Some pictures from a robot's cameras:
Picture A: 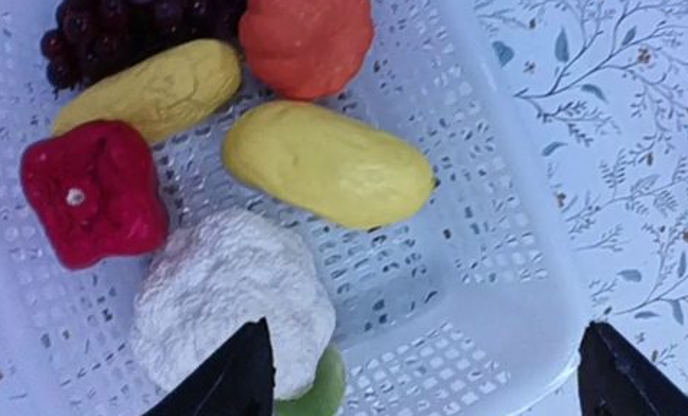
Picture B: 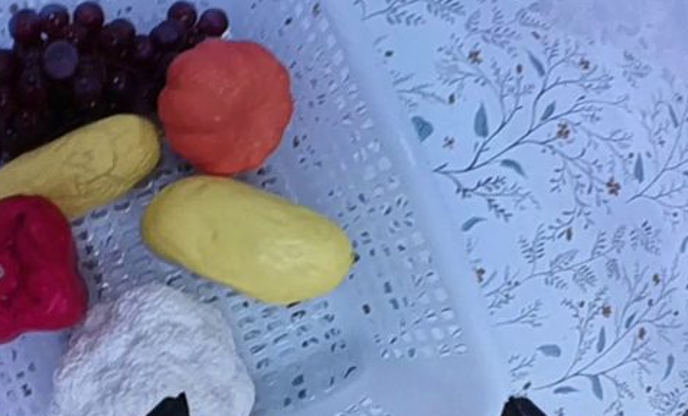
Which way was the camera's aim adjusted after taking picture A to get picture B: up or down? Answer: Up
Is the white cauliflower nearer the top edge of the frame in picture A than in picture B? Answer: Yes
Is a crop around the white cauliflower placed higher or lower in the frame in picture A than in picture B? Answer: Higher
